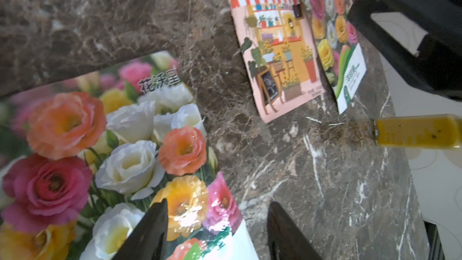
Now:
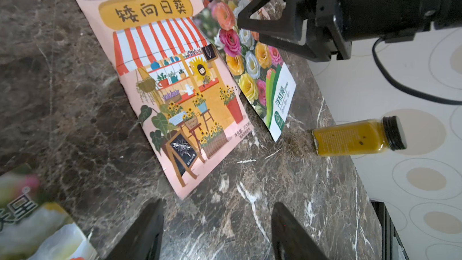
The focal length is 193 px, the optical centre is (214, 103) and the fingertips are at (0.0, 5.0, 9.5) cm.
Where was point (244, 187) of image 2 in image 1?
[309, 141]
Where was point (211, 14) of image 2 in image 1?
out of view
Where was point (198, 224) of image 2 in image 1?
[271, 152]
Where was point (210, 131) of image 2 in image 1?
[290, 78]
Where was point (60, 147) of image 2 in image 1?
[191, 48]
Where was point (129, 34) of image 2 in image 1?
out of view
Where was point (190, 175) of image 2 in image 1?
[272, 108]
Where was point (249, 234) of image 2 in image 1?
[308, 181]
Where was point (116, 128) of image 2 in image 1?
[225, 49]
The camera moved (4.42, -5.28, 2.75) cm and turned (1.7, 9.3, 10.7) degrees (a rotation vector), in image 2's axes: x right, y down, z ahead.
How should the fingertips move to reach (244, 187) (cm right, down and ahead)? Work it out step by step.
Same point in image 1: (309, 141)
Lens distortion: small
Without the rotation = (309, 141) rotated by (-1.7, -9.3, -10.7) degrees = (279, 130)
Disparity in y = 130 - 187 = -57 px
Pixels from centre = 130 - 103 = 27 px
Depth = (focal length · move down - pixels from centre · move ahead) / disparity = (193 · (-5.28) - 27 · 2.75) / (-57) = (-1019.04 - 74.25) / (-57) = -1093.29 / (-57) = 19.2 cm
Right of the camera ≈ 2.9 cm
Down from the camera ≈ 7.8 cm
From the fingertips = (right, down, depth) - fingertips = (2.9, 7.8, 19.2) - (0.0, 5.0, 9.5) = (2.9, 2.8, 9.7) cm
Between the fingers? no
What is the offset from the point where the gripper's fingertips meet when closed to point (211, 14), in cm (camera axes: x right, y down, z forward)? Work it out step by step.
Same point in image 1: out of view, so can't triangulate
Depth ≈ 22.0 cm
Right of the camera ≈ -0.4 cm
Down from the camera ≈ -9.5 cm
From the fingertips = (right, down, depth) - fingertips = (-0.4, -9.5, 22.0) - (0.0, 5.0, 9.5) = (-0.4, -14.5, 12.5) cm
Between the fingers? no
